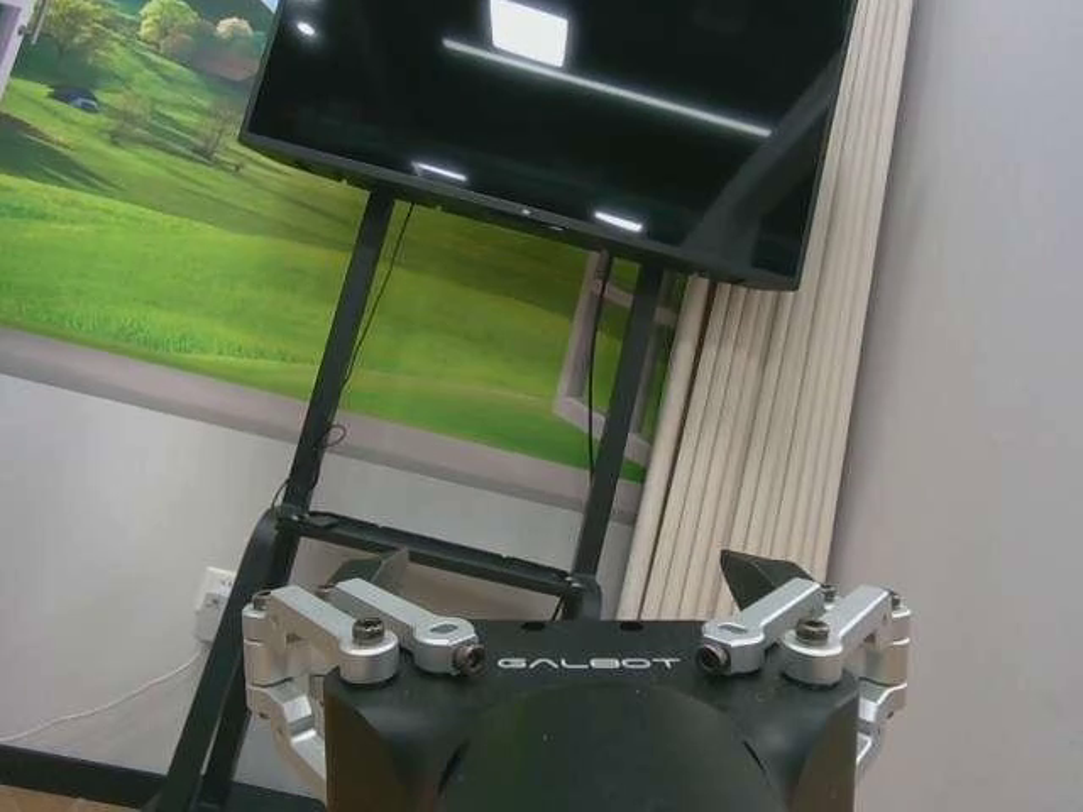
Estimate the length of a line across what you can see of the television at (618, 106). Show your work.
Physical size: about 94.3 cm
Edges: (270, 37), (823, 147)
Apparent size = sqrt((823 - 270)^2 + (147 - 37)^2) = 564 px
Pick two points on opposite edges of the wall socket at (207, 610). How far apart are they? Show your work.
Physical size: about 12.4 cm
Edges: (199, 638), (221, 570)
Apparent size = sqrt((221 - 199)^2 + (638 - 570)^2) = 71 px
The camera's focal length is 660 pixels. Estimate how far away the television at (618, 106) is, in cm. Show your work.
Depth = focal length * physical size / apparent size = 660 * 94.3 / 564 = 110.4 cm
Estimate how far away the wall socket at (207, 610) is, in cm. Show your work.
Depth = focal length * physical size / apparent size = 660 * 12.4 / 71 = 115.3 cm
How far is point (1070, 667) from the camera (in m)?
0.765
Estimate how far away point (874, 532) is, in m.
1.149
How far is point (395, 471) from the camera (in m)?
1.267
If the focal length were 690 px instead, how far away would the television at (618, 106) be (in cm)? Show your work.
Depth = focal length * physical size / apparent size = 690 * 94.3 / 564 = 115.4 cm
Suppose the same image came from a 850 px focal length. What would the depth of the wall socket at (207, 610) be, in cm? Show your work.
Depth = focal length * physical size / apparent size = 850 * 12.4 / 71 = 148.5 cm
